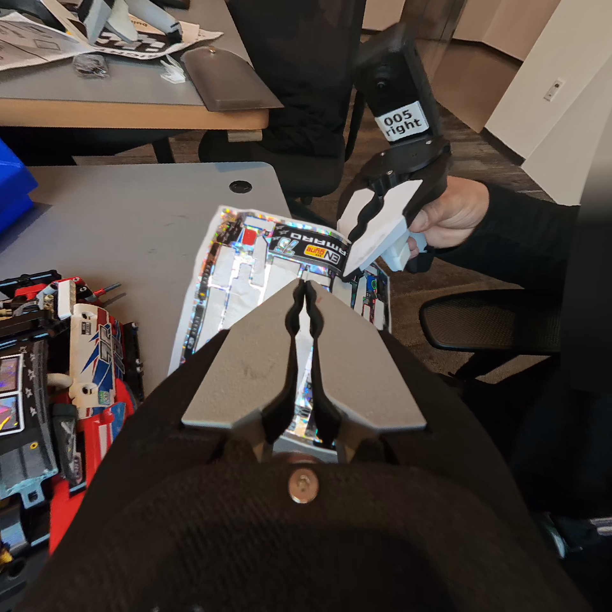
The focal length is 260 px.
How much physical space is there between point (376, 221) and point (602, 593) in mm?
276

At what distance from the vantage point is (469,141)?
236.5 cm

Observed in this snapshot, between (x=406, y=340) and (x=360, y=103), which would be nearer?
(x=360, y=103)

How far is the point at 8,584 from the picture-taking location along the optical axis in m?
0.118

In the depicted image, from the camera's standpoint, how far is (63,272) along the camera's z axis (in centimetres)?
27.8

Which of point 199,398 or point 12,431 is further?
point 12,431

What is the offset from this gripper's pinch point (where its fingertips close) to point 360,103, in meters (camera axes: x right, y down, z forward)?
(0.189, -0.687, 0.737)

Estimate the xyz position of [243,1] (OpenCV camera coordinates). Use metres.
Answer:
(-0.207, -1.010, 0.852)

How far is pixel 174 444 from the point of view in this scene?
6.0cm

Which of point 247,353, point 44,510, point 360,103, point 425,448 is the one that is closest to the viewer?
point 425,448

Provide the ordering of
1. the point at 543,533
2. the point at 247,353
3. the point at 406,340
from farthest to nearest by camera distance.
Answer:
the point at 406,340 > the point at 543,533 > the point at 247,353

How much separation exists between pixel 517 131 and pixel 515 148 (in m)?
0.126

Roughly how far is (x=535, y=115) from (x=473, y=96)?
144.4cm

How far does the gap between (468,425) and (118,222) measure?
16.21 inches

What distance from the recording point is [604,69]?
1595 millimetres

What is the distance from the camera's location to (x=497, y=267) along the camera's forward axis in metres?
0.315

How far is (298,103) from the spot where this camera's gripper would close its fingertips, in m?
1.009

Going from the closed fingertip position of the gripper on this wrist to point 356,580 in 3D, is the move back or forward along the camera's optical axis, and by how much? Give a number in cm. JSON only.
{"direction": "back", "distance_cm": 11.3}

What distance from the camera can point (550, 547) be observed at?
0.172 meters

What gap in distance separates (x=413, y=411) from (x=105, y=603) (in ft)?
0.218

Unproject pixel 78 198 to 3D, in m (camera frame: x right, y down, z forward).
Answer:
(-0.308, -0.145, 0.347)

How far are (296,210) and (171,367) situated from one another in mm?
1133

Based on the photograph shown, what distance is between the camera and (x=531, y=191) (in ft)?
6.411

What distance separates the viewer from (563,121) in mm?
1832

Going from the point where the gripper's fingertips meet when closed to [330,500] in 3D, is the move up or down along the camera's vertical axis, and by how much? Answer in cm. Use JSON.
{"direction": "down", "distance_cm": 5.1}

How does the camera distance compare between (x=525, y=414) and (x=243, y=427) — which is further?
(x=525, y=414)

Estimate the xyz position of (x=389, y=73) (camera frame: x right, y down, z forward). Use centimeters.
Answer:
(6.3, -17.4, 19.2)
